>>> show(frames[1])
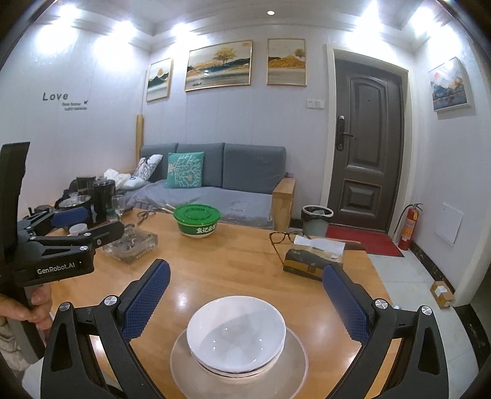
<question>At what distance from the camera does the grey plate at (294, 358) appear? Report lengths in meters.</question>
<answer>0.215 m</answer>
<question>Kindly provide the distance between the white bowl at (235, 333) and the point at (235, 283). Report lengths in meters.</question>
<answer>0.216 m</answer>
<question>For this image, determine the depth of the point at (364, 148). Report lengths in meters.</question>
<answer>1.673 m</answer>
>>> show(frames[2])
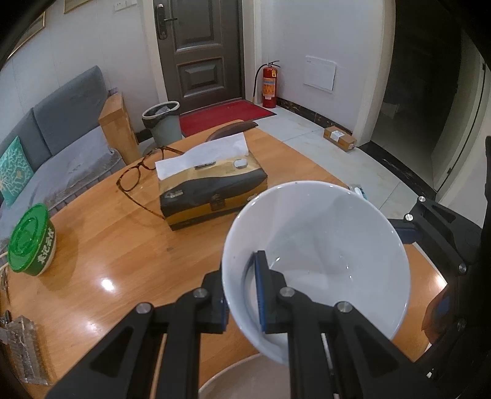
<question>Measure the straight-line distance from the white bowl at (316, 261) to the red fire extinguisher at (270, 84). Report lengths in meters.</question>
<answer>1.841 m</answer>
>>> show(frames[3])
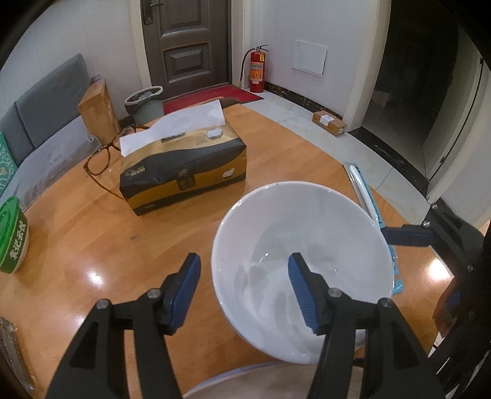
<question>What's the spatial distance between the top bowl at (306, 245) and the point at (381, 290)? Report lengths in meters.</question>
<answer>0.075 m</answer>
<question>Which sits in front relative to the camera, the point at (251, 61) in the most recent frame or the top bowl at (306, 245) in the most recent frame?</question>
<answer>the top bowl at (306, 245) in the most recent frame</answer>
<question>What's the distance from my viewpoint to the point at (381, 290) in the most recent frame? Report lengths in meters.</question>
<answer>0.090 m</answer>
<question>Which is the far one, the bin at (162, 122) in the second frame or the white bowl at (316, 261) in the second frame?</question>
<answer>the bin</answer>
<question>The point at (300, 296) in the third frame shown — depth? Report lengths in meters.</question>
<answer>0.087 m</answer>
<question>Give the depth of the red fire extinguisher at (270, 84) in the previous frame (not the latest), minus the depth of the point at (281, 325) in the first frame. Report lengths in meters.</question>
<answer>1.312 m</answer>
